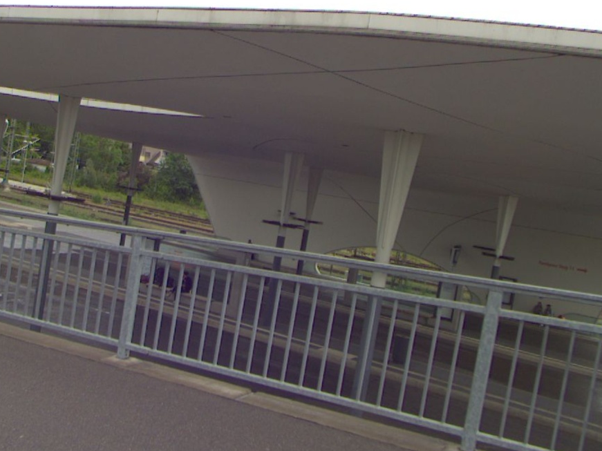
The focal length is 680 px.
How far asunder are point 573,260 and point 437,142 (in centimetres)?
2986

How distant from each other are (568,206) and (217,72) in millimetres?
25868

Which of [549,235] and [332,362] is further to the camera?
[549,235]

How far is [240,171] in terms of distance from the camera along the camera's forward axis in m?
50.0

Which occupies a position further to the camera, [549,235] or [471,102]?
[549,235]

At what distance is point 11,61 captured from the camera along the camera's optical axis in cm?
1452

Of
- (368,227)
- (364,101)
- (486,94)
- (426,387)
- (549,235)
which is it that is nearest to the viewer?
(486,94)

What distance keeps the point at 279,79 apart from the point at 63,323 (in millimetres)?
13314

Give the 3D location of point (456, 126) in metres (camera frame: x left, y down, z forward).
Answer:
(-2.69, -1.69, 12.82)

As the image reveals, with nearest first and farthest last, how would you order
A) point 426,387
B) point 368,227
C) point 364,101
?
point 364,101 → point 426,387 → point 368,227

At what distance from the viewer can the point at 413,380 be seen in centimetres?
2282

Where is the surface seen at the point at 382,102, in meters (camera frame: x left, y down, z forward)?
(-1.34, -2.02, 12.02)

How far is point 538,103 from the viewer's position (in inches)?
436

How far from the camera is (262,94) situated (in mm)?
12903

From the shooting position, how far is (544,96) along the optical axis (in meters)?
10.8

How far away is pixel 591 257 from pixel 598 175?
1036 inches

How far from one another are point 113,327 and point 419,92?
14.9 m

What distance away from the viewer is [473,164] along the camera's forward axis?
19.9 m

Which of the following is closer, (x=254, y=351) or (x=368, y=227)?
(x=254, y=351)

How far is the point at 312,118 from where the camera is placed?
14.7 meters

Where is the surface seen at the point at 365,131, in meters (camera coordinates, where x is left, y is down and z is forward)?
(-1.37, -2.02, 15.71)

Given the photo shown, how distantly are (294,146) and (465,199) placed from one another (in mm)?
21713

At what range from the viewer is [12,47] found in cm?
1357
